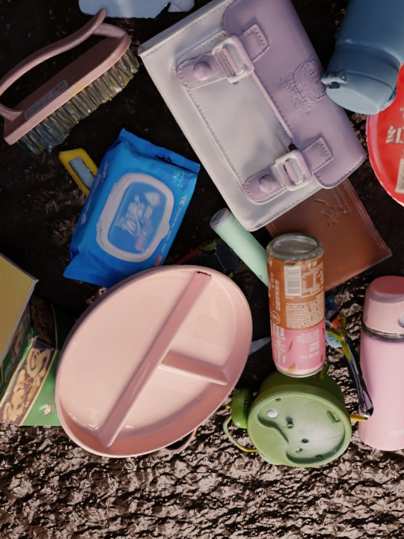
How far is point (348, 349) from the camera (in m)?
0.751
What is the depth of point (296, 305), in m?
0.685
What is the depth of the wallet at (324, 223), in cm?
73.2
